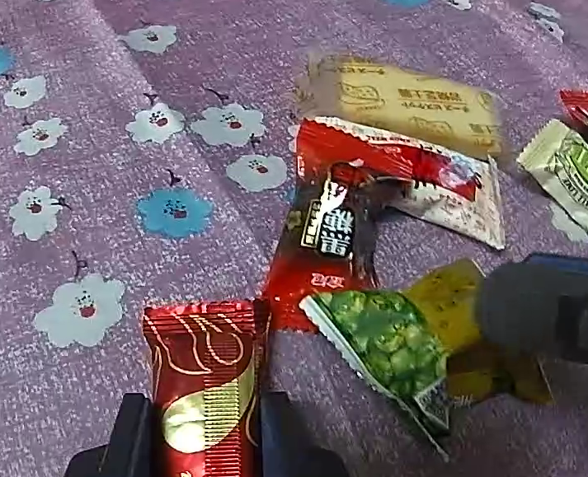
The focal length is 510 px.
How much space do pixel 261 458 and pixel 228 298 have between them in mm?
50

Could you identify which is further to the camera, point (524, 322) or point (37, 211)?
point (37, 211)

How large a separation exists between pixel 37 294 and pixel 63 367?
25mm

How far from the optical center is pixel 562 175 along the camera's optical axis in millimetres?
172

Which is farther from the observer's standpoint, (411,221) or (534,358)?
(411,221)

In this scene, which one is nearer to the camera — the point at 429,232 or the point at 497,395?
the point at 497,395

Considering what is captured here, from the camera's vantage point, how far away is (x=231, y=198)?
0.527 ft

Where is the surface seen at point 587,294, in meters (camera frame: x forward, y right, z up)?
(0.092, 0.061, -0.010)

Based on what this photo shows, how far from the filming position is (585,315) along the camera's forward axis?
9.1 cm

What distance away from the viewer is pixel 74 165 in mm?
162

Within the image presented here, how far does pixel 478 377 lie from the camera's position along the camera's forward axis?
133mm

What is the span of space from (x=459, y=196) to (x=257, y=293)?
7.3 centimetres

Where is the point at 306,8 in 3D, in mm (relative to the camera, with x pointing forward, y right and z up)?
(236, 10, 114)

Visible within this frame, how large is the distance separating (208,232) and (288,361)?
0.05 m

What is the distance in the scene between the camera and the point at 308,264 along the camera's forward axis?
0.465 ft

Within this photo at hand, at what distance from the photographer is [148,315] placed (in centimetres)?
12.8

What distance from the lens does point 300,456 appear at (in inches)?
3.59

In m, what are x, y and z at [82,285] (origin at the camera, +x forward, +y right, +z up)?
(0.138, -0.061, -0.013)

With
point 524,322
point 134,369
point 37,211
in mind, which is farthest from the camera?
point 37,211

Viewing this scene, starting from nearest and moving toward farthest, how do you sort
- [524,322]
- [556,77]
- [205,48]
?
1. [524,322]
2. [205,48]
3. [556,77]

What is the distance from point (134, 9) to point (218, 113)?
8.7 cm

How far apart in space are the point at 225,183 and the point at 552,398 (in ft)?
0.41

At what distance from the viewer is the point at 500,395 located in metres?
0.14
